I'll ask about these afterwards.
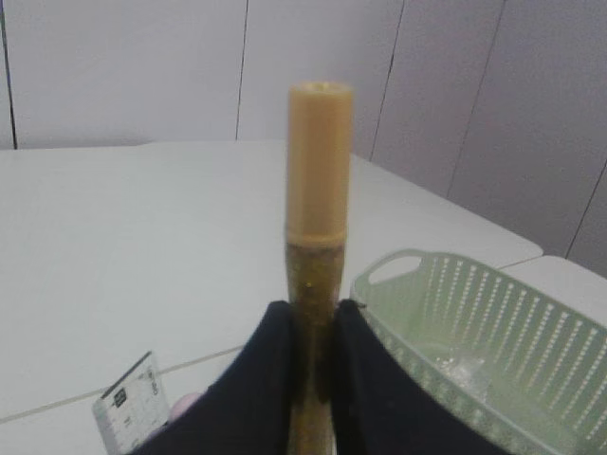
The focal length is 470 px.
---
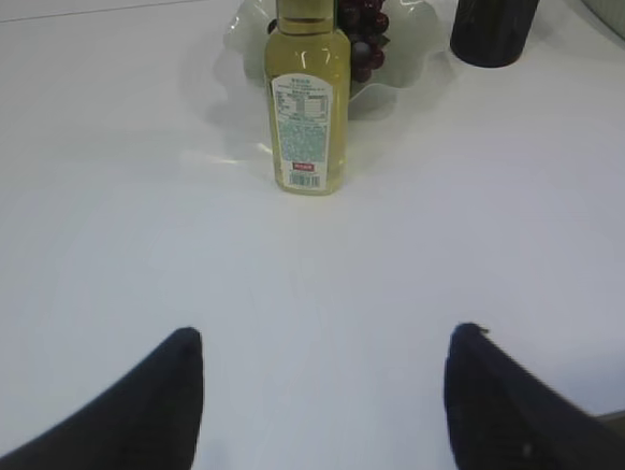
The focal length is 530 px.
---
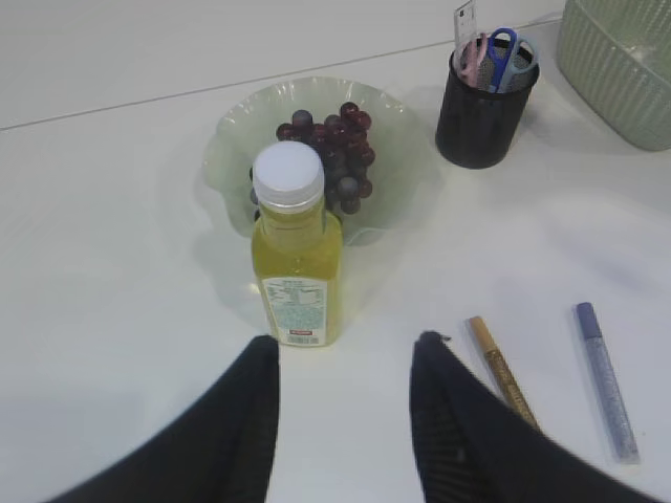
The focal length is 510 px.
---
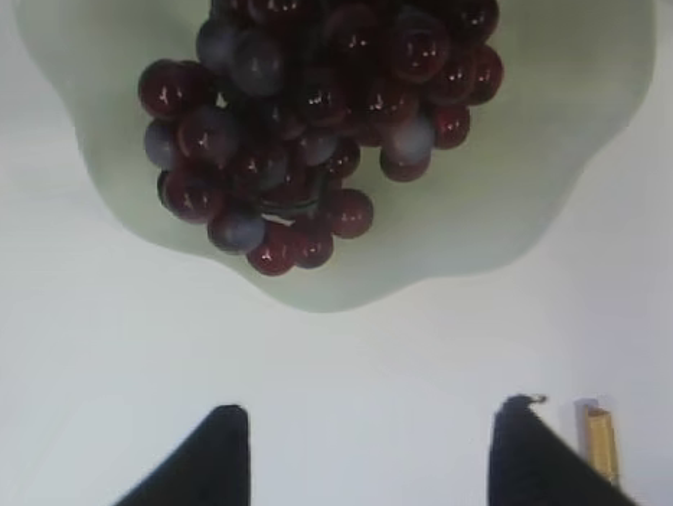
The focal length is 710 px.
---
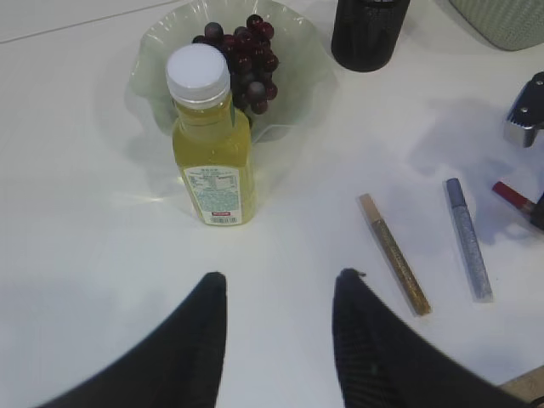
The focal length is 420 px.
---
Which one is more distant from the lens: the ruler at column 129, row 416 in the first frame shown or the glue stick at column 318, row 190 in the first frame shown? the ruler
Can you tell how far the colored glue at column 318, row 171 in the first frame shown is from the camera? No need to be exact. 3 inches
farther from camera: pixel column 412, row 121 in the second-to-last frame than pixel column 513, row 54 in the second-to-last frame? no
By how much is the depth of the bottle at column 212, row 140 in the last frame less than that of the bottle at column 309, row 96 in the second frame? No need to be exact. 3 inches
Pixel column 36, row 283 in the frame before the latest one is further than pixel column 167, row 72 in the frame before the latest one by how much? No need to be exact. 3 inches
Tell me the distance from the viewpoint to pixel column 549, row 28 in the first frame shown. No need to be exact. 46 inches
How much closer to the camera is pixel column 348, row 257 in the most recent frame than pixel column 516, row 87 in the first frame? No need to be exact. 33 inches
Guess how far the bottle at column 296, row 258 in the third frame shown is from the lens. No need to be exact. 13 inches
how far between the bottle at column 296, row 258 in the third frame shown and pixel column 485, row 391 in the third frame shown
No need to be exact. 9 inches
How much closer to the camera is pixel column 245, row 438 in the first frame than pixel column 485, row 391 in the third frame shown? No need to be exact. 1 inch
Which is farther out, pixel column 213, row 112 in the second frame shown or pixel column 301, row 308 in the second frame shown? pixel column 213, row 112 in the second frame shown
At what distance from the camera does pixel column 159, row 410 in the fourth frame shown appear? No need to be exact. 12 inches
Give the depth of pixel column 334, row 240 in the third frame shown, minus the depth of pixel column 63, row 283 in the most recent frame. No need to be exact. -3 inches
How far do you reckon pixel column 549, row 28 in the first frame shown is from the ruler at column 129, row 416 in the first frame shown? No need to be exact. 52 inches
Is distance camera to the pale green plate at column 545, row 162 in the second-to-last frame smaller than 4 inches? no
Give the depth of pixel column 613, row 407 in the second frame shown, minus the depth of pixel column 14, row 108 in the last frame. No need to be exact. -6 inches
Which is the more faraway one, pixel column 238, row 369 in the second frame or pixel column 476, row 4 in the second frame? pixel column 476, row 4 in the second frame
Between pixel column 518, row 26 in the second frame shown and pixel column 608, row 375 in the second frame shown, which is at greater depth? pixel column 518, row 26 in the second frame shown
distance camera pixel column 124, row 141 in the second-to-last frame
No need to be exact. 10 inches
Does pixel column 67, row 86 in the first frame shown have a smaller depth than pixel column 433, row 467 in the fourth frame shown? no
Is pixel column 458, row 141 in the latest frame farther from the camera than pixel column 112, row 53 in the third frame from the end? no
